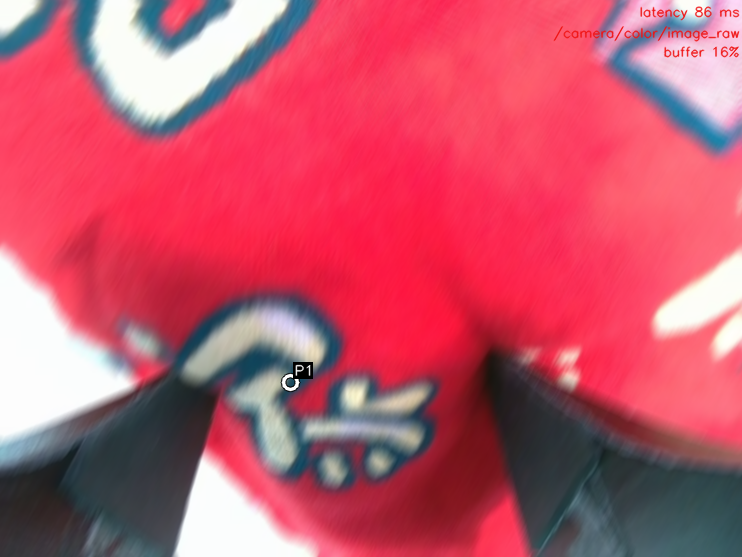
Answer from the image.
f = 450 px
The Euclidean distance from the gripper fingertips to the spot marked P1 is 24 millimeters.
